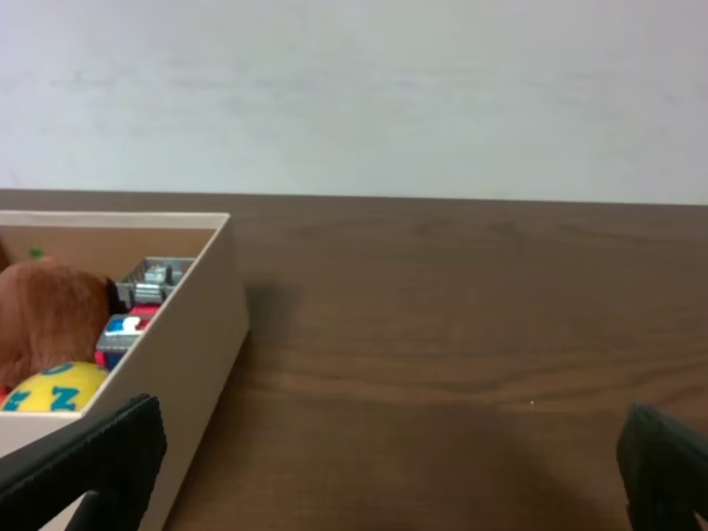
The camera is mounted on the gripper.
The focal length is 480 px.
Q1. Does the TCP fall short of the brown plush at x=42, y=314 after 10 cm along its heading? True or false?
A1. True.

Q2. The gripper must shift which way to line up with the brown plush at x=42, y=314, left or right? Tell me briefly.
A2. Easy: left.

